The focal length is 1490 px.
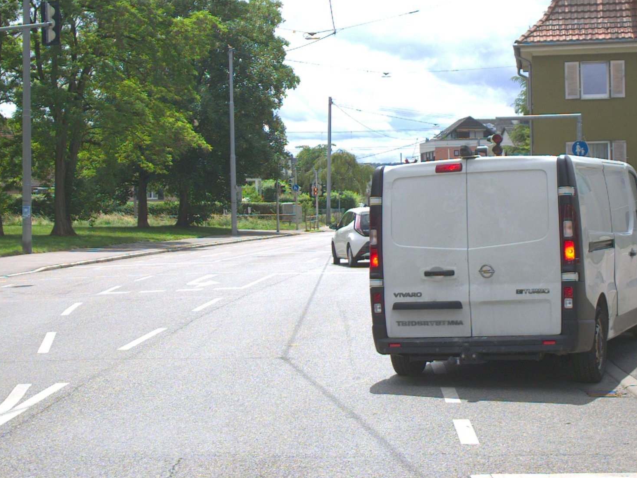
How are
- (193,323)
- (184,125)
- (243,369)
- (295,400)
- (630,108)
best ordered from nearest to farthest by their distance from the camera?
(295,400) → (243,369) → (193,323) → (630,108) → (184,125)

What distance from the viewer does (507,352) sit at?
12.1 meters

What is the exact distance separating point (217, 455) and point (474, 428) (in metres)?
1.95

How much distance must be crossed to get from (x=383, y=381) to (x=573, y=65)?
39.9 m

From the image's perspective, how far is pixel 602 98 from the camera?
51.6m

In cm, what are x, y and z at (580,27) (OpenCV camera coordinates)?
(904, -727, 5167)

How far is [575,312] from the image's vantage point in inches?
472

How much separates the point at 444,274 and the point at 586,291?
3.81ft

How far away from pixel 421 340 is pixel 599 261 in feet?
5.24

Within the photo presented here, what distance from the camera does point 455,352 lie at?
12.1 meters

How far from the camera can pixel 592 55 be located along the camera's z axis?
51.5 metres

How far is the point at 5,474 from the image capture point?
861cm

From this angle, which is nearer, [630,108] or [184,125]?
[630,108]

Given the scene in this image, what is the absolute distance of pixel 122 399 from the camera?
11918 millimetres

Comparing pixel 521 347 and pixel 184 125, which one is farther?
pixel 184 125

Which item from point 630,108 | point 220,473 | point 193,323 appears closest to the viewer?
point 220,473

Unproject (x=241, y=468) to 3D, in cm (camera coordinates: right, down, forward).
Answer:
(-46, 137, 892)

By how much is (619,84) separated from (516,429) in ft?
140

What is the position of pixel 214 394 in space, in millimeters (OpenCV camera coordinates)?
(-839, 1241, 11973)

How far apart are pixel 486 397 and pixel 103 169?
201ft

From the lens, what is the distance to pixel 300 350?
16.0 m

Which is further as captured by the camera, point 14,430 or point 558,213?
point 558,213

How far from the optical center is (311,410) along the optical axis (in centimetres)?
1117
